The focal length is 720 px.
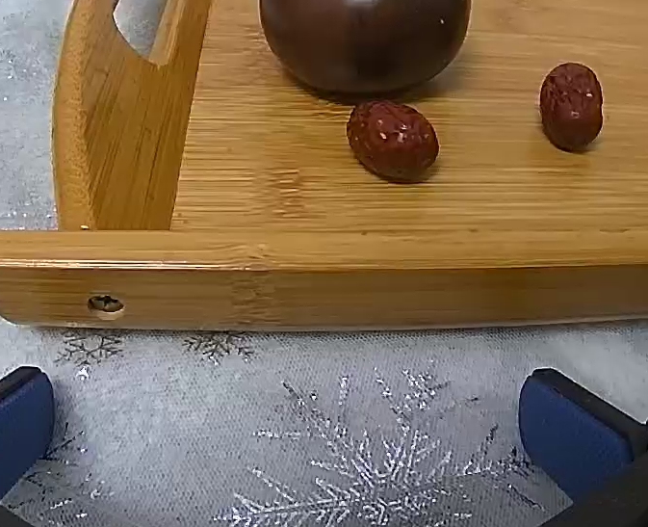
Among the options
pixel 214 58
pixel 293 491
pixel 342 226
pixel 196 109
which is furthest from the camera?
pixel 214 58

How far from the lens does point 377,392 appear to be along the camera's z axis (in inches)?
6.11

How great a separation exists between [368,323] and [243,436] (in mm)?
37

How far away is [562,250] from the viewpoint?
0.149 meters

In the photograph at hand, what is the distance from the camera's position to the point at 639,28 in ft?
0.889

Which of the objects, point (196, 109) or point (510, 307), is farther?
point (196, 109)

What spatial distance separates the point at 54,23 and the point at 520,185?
0.187 metres

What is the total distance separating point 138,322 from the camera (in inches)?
6.06

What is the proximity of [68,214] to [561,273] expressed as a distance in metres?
0.108

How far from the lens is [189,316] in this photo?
6.04 inches

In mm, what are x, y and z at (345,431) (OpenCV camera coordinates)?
(5, 35, 149)

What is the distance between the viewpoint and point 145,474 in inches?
5.48

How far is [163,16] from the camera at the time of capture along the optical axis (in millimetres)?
242

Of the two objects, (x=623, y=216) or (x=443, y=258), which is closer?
(x=443, y=258)

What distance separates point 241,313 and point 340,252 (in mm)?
26

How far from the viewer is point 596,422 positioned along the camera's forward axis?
0.110m

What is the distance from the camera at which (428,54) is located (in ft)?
0.661

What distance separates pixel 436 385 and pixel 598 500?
80 mm

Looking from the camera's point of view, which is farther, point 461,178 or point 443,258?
point 461,178

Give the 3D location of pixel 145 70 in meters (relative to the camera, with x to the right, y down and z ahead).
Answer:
(-0.052, -0.056, 0.199)

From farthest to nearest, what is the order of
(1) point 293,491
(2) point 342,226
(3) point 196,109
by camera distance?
(3) point 196,109 > (2) point 342,226 > (1) point 293,491

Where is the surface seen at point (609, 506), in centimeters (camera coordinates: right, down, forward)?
(3.3, 2.9, 7.6)

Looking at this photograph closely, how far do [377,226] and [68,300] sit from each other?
0.077 meters
